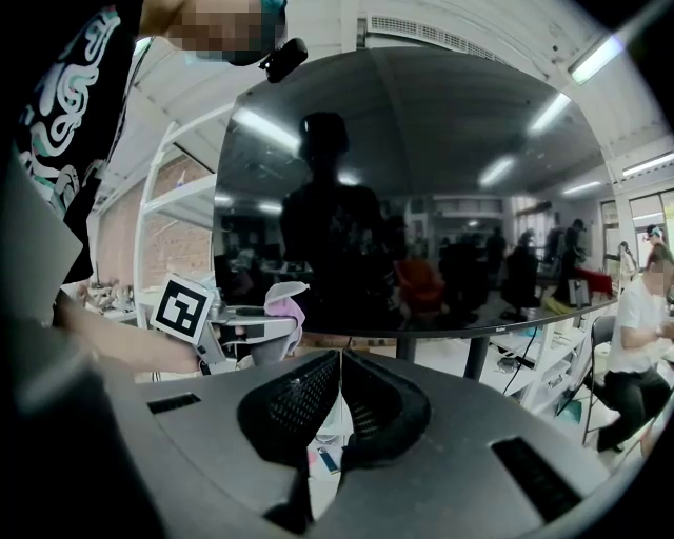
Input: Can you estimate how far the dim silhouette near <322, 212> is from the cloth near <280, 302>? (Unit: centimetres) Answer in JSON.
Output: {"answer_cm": 17.9}
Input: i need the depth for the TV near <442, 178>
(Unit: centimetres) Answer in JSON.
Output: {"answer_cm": 23.2}
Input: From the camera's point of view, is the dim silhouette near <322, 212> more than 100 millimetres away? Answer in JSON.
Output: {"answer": true}
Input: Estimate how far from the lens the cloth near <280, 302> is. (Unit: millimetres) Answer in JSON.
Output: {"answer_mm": 235}
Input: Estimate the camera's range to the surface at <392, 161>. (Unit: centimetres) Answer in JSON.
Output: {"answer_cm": 24.9}
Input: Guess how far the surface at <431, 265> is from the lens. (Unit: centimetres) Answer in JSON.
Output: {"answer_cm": 25.9}
